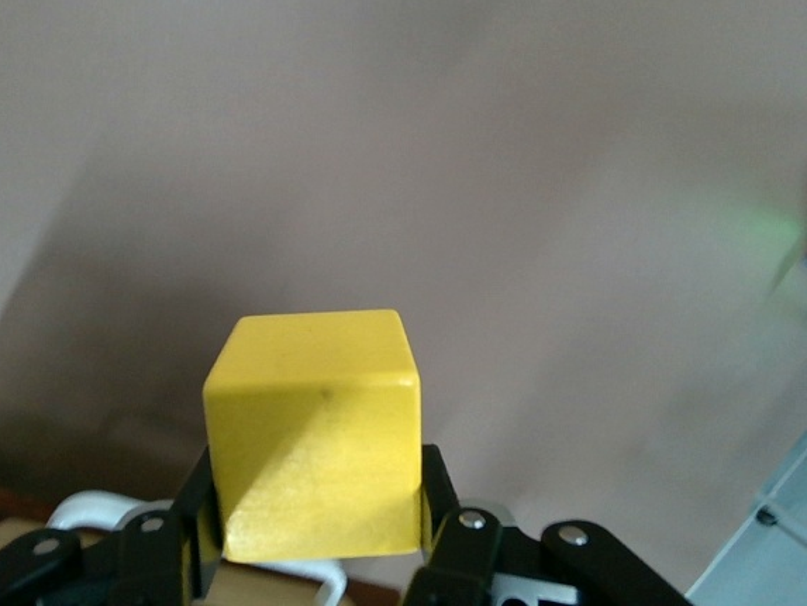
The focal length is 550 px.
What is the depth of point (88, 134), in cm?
33.3
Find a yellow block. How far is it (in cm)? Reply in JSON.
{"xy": [310, 395], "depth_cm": 12.3}
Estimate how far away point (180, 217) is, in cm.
36.6
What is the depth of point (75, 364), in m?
0.380
